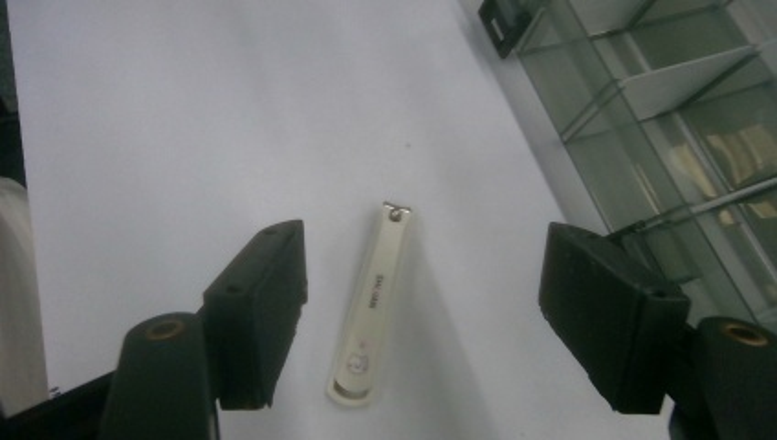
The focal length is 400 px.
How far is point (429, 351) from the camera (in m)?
0.143
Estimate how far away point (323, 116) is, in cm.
16.7
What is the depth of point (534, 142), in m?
0.174
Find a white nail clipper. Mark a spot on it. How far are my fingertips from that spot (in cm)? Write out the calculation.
Where the fingertips would meet: pixel (419, 243), depth ≈ 11.2 cm
White nail clipper: pixel (352, 380), depth ≈ 12.9 cm
Ahead = object depth - fingertip depth = 12.9 - 11.2 = 1.7 cm
Right of the fingertips ≈ -2.0 cm
Down from the fingertips ≈ 4.5 cm
Total distance = √(ahead² + right² + down²) = √(1.7² + (-2.0)² + 4.5²) = 5.2 cm
